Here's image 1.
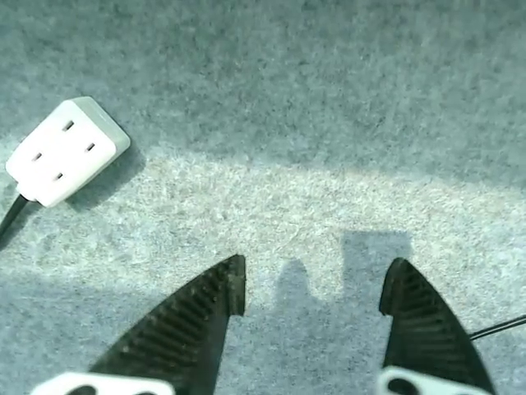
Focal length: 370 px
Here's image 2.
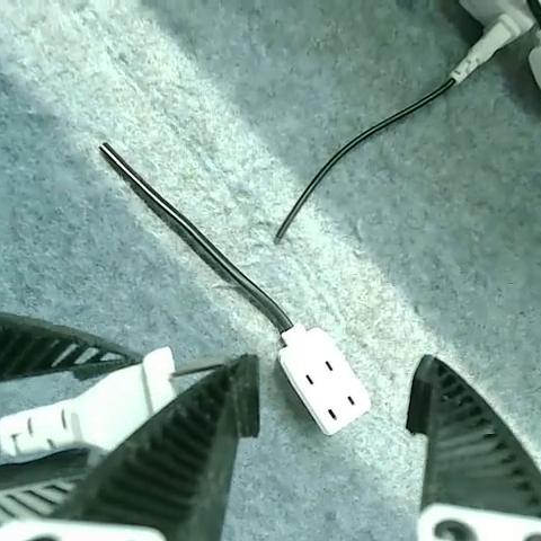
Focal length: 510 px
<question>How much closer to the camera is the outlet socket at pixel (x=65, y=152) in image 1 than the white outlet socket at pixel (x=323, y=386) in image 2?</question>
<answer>8.9 centimetres</answer>
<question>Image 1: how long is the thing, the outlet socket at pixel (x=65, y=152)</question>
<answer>5.7 centimetres</answer>
